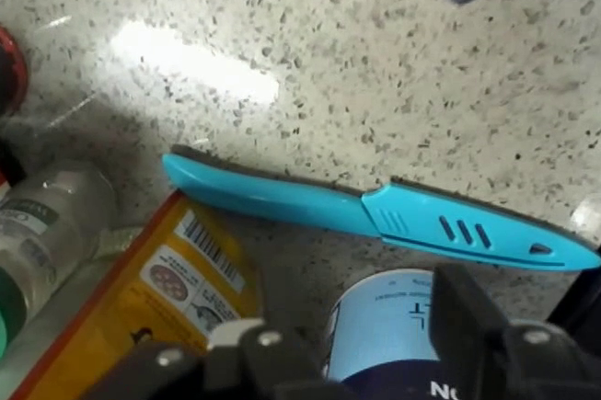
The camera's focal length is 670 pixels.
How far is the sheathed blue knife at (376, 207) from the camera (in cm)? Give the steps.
Actual span ≈ 19.4 cm
Edge pixels: (163, 163), (597, 254)
Span in the image = sqrt((597 - 163)^2 + (254 - 163)^2) = 443 px
Depth = focal length * actual span / span in the image = 670 * 19.4 / 443 = 29.3 cm
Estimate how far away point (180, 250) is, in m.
0.29
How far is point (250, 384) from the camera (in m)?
0.12
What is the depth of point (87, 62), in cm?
30.3
